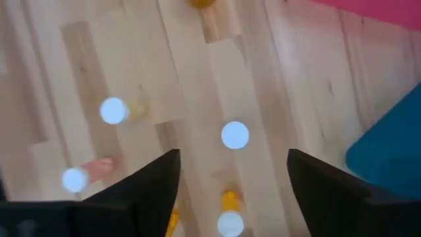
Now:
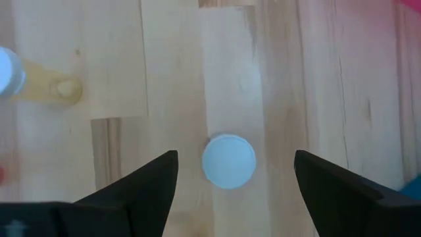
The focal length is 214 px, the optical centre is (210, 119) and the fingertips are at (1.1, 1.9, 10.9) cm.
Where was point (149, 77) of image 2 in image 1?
[184, 93]
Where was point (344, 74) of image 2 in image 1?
[309, 66]
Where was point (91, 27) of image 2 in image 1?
[145, 69]
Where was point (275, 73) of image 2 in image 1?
[262, 75]
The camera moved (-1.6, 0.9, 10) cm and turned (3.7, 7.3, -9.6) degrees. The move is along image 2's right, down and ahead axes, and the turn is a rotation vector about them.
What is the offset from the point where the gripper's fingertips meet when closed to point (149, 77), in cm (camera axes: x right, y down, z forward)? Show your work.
Same point in image 1: (184, 93)
Lens distortion: small
Corrected for the turn = (184, 93) rotated by (-3.7, -7.3, 9.6) degrees = (160, 100)
Disparity in y = 100 - 77 = 23 px
Pixels from centre = 100 - 119 = -19 px
Depth = (focal length * move down - pixels from centre * move ahead) / disparity = (214 * 0.9 - (-19) * 10) / 23 = (192.6 - (-190)) / 23 = 382.6 / 23 = 16.6 cm
Right of the camera = (x - centre x) * depth / focal length = (149 - 210) * 16.6 / 214 = -4.7 cm
Down from the camera = (y - centre y) * depth / focal length = (77 - 119) * 16.6 / 214 = -3.3 cm
From the fingertips = (right, down, depth) - fingertips = (-4.7, -3.3, 16.6) - (1.1, 1.9, 10.9) = (-5.8, -5.2, 5.7) cm
Is that point where the fingertips would close? no
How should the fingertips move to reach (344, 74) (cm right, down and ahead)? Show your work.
Same point in image 1: (309, 66)
Lens distortion: small
Corrected for the turn = (309, 66) rotated by (-3.7, -7.3, 9.6) degrees = (283, 97)
Disparity in x = 283 - 344 = -61 px
Pixels from centre = 283 - 210 = 73 px
Depth = (focal length * move right - pixels from centre * move ahead) / disparity = (214 * (-1.6) - 73 * 10) / (-61) = (-342.4 - 730) / (-61) = -1072.4 / (-61) = 17.6 cm
Right of the camera ~ 11.2 cm
Down from the camera ~ -3.8 cm
From the fingertips = (right, down, depth) - fingertips = (11.2, -3.8, 17.6) - (1.1, 1.9, 10.9) = (10.1, -5.7, 6.7) cm
Is that point where the fingertips would close? no
